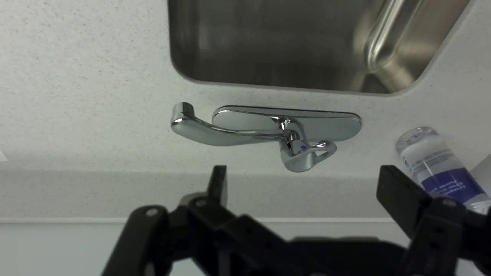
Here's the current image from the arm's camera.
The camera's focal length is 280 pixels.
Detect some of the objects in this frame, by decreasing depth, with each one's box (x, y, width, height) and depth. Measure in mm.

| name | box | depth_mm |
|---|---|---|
| stainless steel sink | [168, 0, 302, 93] | 525 |
| clear plastic bottle | [396, 127, 95, 87] | 497 |
| chrome faucet | [171, 102, 190, 70] | 443 |

